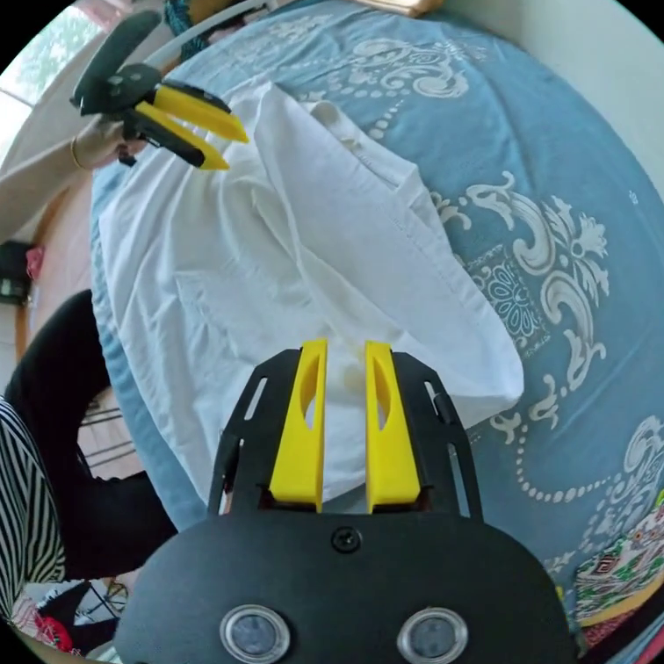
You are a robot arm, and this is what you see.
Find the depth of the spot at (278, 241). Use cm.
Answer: 31.2
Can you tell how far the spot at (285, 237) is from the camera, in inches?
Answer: 12.2
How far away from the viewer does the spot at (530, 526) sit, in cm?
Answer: 20.9
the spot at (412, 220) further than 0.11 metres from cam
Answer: Yes.
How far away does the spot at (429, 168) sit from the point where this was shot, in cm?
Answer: 28.0
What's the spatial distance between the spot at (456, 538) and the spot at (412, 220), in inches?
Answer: 12.1
